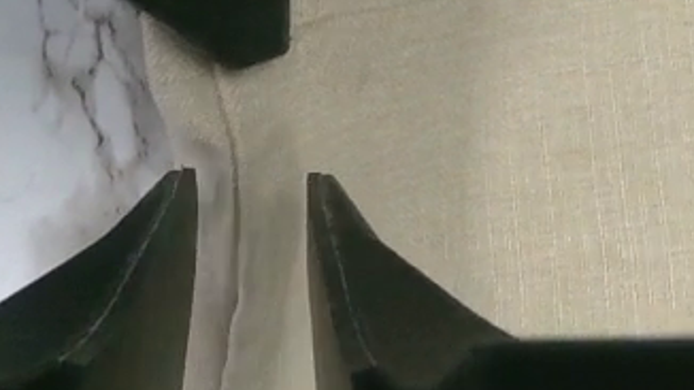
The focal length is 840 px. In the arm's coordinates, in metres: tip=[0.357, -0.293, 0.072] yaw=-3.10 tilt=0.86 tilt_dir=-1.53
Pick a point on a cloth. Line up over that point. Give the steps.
Cloth: at (618, 67)
Going straight down, the gripper lands at: (261, 167)
Error right in the picture ≈ 0.084 m
Error up in the picture ≈ 0.023 m
Picture right, in the arm's axes = (cos(yaw), sin(yaw)) = (cos(-3.10), sin(-3.10)) = (-0.999, -0.042)
Picture up, in the arm's axes = (-sin(yaw), cos(yaw)) = (0.042, -0.999)
Move = error right × picture right + error up × picture up = 0.084 × (-0.999, -0.042) + 0.023 × (0.042, -0.999) = (-0.083, -0.027) m
Goal = tip + move = (0.357, -0.293) + (-0.083, -0.027) = (0.274, -0.320) m
Length of the move = √((-0.083)² + (-0.027)²) = 0.087 m
Lined up to begin with (within 0.02 m)? 0.087 ≥ 0.02, so no
